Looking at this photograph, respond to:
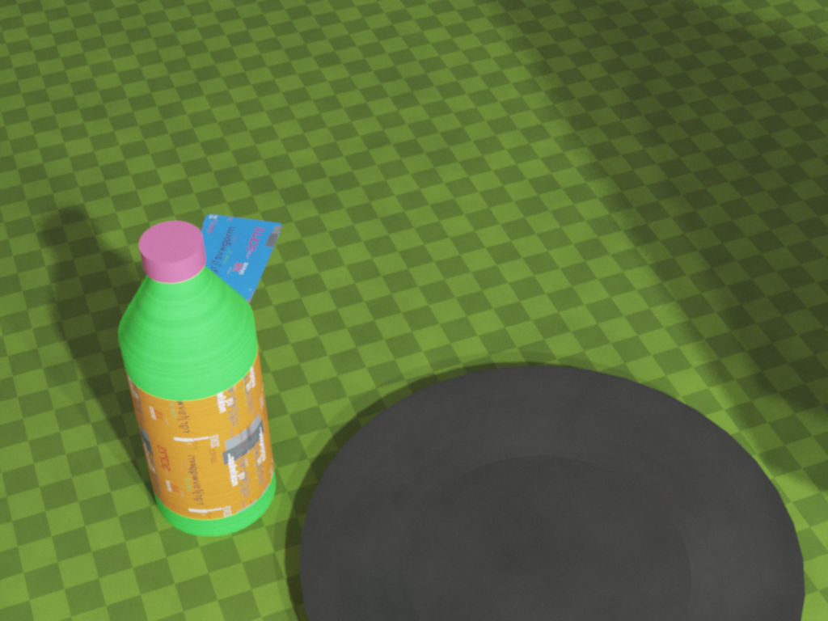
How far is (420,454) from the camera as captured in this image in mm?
786

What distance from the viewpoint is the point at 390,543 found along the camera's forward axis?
747mm

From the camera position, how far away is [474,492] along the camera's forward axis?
2.542 feet

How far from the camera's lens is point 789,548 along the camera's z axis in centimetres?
72.6

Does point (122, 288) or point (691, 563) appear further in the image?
point (122, 288)

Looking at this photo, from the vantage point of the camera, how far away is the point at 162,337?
2.187ft

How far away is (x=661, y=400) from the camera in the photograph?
80.1 cm

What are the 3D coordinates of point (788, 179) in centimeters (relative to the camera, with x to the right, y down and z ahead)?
(26.2, -9.1, 97.3)

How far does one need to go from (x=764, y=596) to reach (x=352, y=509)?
221 millimetres

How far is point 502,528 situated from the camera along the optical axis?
0.756 meters

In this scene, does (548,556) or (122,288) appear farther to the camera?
(122,288)

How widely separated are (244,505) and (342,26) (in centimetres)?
50.0

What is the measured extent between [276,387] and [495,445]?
0.140 m

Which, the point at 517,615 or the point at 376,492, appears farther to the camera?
the point at 376,492

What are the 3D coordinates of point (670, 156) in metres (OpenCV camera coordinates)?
(0.184, -0.110, 0.994)

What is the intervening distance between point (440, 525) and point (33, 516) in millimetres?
226

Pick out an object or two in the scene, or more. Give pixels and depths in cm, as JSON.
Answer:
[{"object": "bottle", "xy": [196, 387], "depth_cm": 67.8}]

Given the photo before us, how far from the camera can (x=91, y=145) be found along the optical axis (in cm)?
101.4
